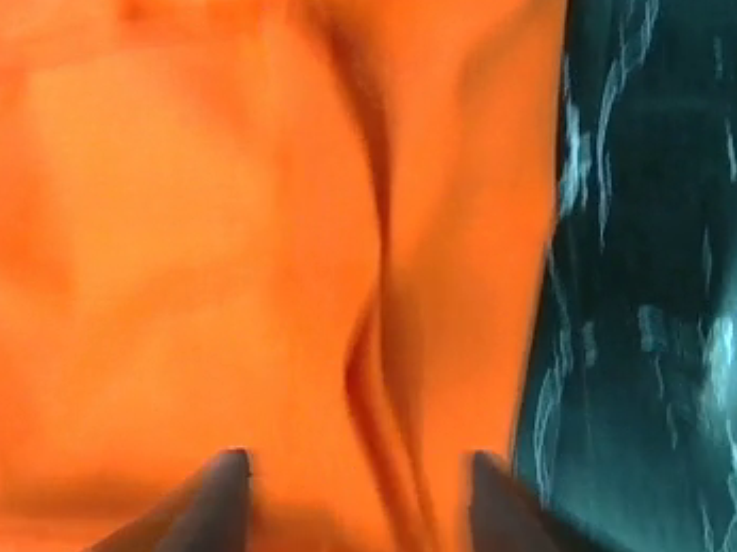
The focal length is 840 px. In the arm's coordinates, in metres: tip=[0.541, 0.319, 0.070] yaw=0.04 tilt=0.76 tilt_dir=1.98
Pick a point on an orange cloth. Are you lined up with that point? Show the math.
Orange cloth: pixel (211, 197)
Where the gripper would land if it went straight down: (395, 434)
Error right in the picture ~ -0.041 m
Error up in the picture ~ 0.049 m
Picture right, in the arm's axes = (cos(yaw), sin(yaw)) = (cos(0.04), sin(0.04)) = (0.999, 0.040)
Picture up, in the arm's axes = (-sin(yaw), cos(yaw)) = (-0.040, 0.999)
Move = error right * picture right + error up * picture up = -0.041 * (0.999, 0.040) + 0.049 * (-0.040, 0.999) = (-0.043, 0.047) m
Target = tip + move = (0.541, 0.319) + (-0.043, 0.047) = (0.498, 0.366) m
Distance to move = sqrt((-0.043)**2 + 0.047**2) = 0.064 m
Lined up (within 0.02 m)? 0.064 >= 0.02, so no
